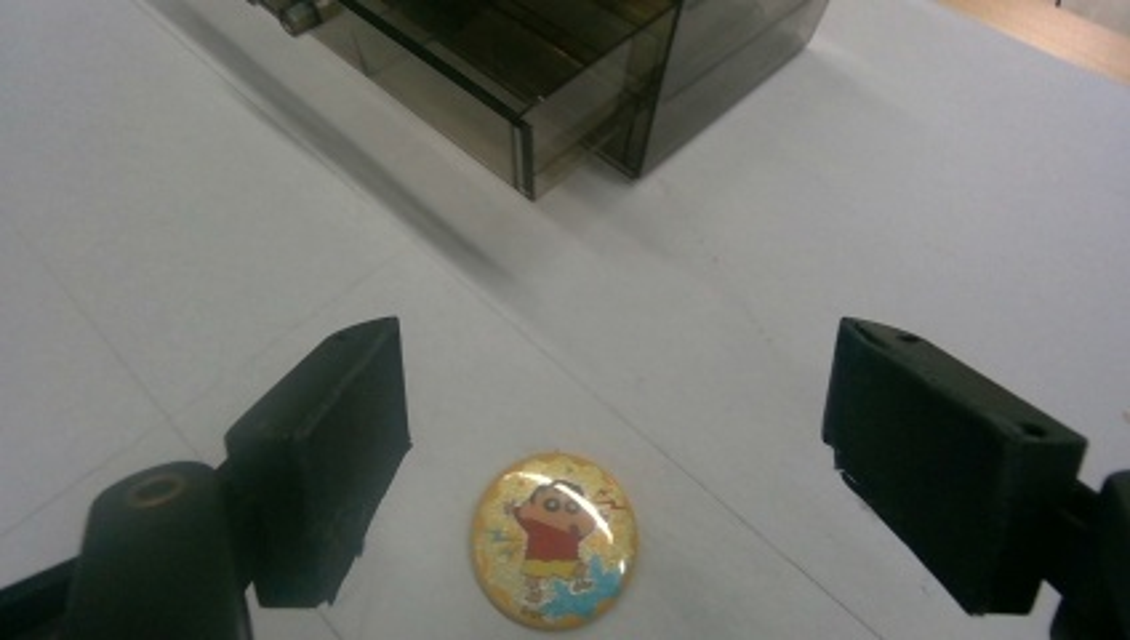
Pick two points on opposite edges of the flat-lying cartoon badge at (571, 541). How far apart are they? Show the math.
True size ≈ 4.2 cm
Opposite edges: (473, 541), (635, 541)
Apparent size = 635 − 473 = 162 px
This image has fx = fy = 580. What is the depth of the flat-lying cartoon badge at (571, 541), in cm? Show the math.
Distance from the camera = focal length × true size / apparent size = 580 × 4.2 / 162 = 15.0 cm
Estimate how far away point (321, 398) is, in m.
0.070
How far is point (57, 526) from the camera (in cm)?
15.1
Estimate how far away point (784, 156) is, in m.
0.239
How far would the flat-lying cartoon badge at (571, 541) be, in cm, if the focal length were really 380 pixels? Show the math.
Distance from the camera = focal length × true size / apparent size = 380 × 4.2 / 162 = 9.9 cm
